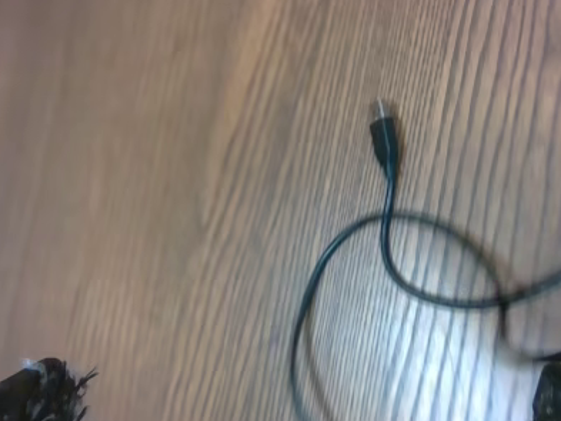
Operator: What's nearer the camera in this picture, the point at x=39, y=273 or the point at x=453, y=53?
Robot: the point at x=453, y=53
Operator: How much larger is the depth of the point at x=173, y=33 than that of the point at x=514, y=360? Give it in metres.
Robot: roughly 0.152 meters
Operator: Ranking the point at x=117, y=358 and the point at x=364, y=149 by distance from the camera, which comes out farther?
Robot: the point at x=117, y=358
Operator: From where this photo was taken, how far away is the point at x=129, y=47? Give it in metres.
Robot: roughly 0.412 meters
